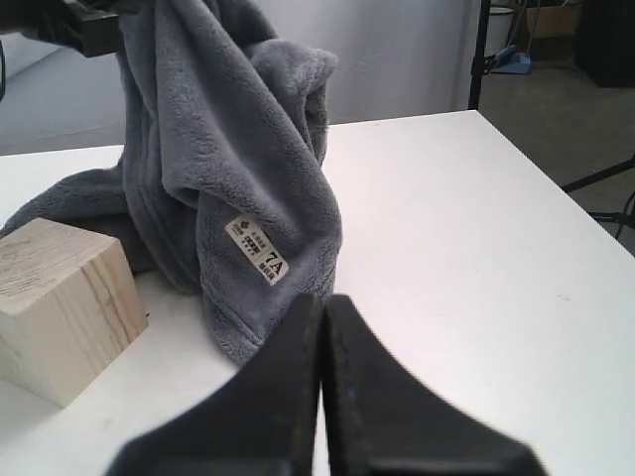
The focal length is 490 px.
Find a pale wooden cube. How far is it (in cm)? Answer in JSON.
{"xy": [63, 304], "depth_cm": 28.7}
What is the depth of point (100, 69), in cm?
104.6
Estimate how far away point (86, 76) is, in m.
1.04
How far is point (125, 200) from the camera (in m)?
0.37
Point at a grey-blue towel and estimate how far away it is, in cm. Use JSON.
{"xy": [224, 159], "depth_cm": 29.4}
